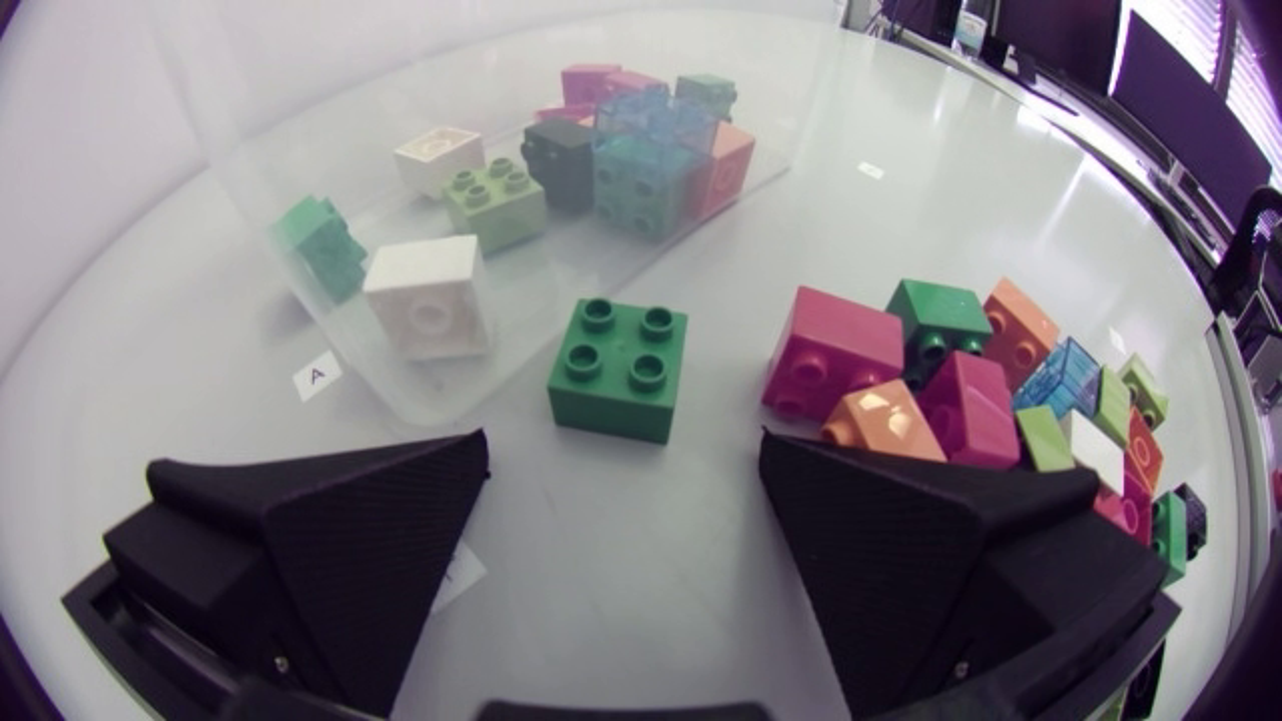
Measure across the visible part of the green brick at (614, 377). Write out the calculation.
Physical span ≈ 3.5 cm
Edges: (604, 431), (628, 306)
Span in the image = √((628 - 604)² + (431 - 306)²) = 127 px
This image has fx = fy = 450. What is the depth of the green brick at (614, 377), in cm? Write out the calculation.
Depth = focal length × physical span / span in the image = 450 × 3.5 / 127 = 12.4 cm
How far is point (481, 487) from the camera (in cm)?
10.7
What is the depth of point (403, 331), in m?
0.093
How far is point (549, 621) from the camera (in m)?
0.087
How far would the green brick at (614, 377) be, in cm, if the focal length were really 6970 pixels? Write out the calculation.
Depth = focal length × physical span / span in the image = 6970 × 3.5 / 127 = 192.1 cm
